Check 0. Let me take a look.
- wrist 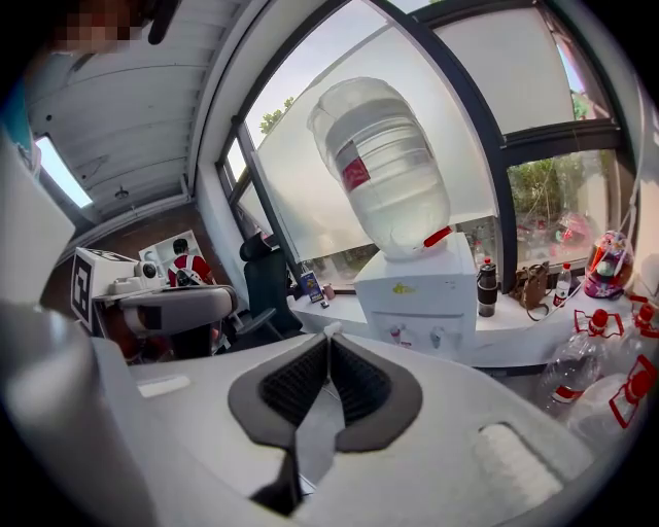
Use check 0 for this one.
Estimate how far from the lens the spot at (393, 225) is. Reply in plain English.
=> The spot at (393, 225) is at a depth of 323 mm.
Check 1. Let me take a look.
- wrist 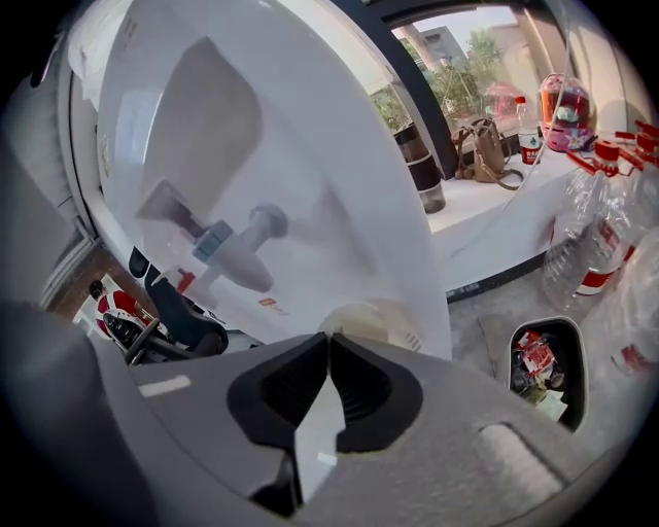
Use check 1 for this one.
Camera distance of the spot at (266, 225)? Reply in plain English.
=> The camera's distance to the spot at (266, 225) comes out to 115 mm.
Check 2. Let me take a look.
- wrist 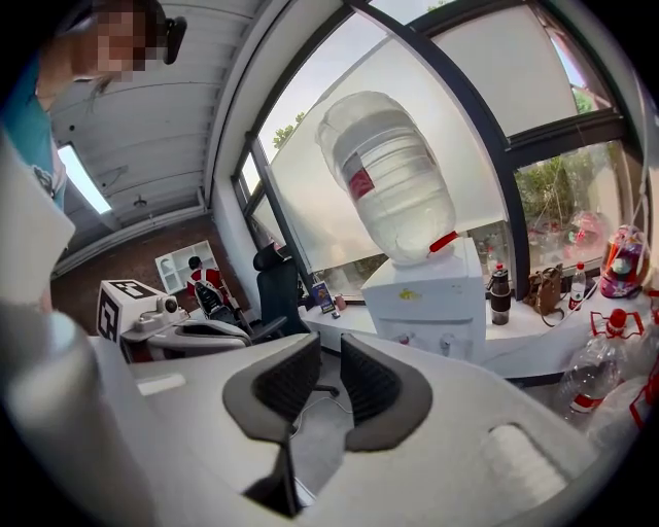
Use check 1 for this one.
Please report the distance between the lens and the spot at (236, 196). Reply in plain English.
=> The scene depth at the spot at (236, 196) is 105 mm.
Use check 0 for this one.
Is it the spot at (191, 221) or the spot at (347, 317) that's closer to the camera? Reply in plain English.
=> For the spot at (191, 221) versus the spot at (347, 317), closer to the camera is the spot at (347, 317).
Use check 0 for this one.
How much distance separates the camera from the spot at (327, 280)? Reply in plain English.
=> From the lens, the spot at (327, 280) is about 1600 mm away.
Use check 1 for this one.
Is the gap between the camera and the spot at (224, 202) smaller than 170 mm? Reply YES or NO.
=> YES
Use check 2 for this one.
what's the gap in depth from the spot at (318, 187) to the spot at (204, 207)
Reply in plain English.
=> Subtracting the depth of the spot at (318, 187) from that of the spot at (204, 207) gives 1221 mm.
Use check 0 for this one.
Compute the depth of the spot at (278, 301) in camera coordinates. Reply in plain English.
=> The photo places the spot at (278, 301) at a depth of 1034 mm.
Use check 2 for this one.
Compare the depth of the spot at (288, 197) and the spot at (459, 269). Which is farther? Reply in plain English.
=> Between the spot at (288, 197) and the spot at (459, 269), the more distant from the lens is the spot at (288, 197).
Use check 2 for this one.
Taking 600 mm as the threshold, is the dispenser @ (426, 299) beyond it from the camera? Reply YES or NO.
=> NO
